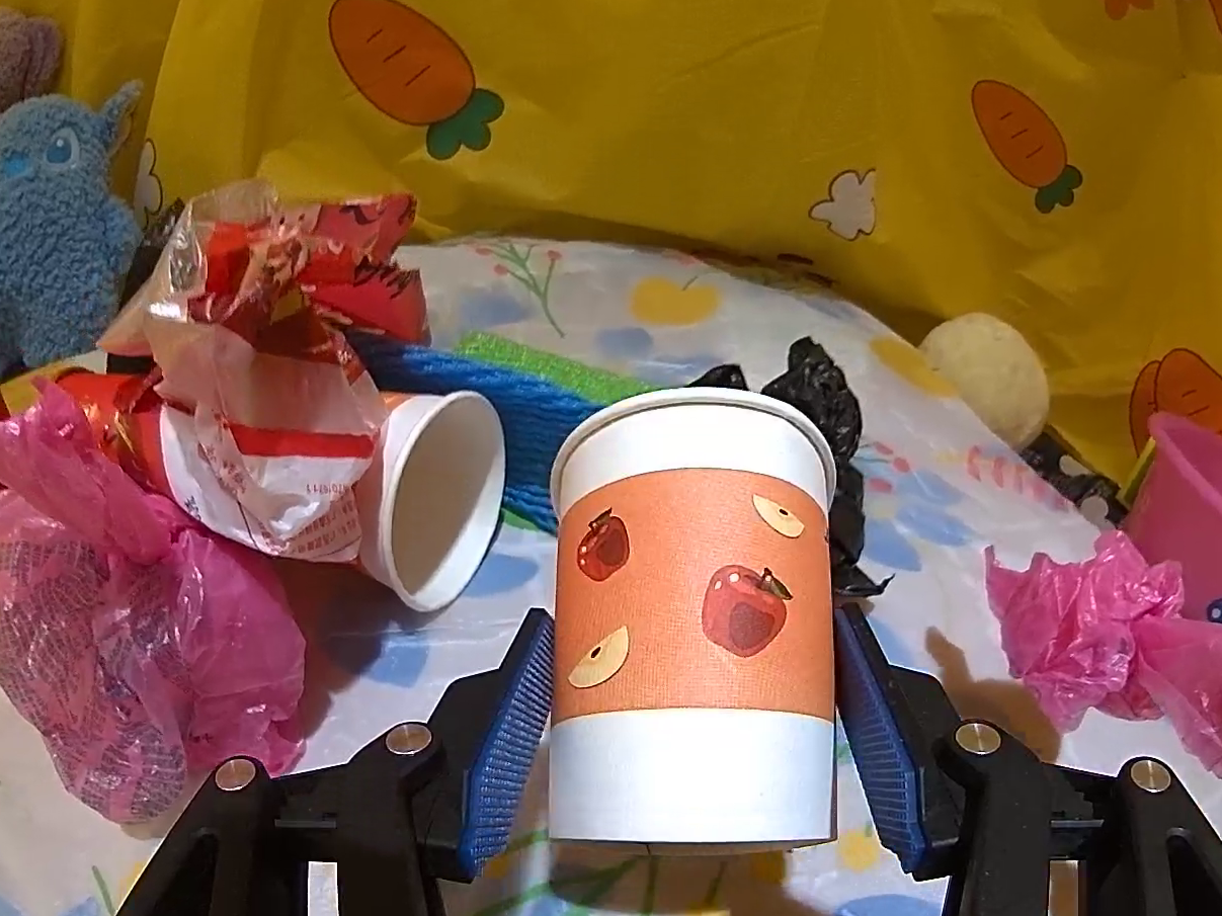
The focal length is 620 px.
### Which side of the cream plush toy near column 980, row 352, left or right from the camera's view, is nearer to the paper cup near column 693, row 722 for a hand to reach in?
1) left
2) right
1) left

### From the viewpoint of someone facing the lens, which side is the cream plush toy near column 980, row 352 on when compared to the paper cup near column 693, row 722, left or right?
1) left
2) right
1) left

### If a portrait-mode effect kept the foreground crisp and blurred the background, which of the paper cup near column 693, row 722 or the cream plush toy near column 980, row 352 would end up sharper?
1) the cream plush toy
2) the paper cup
2) the paper cup

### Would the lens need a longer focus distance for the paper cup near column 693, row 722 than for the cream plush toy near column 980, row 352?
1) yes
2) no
2) no

